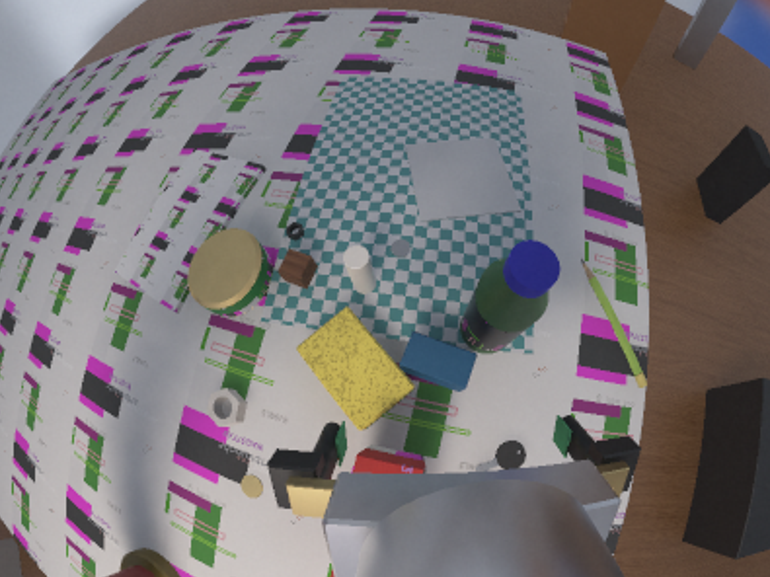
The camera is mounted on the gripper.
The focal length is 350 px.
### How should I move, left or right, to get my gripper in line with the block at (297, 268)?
Left.

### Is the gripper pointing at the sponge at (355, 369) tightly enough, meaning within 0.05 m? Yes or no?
No.

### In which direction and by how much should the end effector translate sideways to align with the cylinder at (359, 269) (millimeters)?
62 mm left.

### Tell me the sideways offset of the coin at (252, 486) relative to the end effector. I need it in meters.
0.165 m left.

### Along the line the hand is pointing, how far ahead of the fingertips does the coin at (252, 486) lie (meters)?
0.087 m.

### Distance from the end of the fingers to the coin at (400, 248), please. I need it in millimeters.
214 mm.

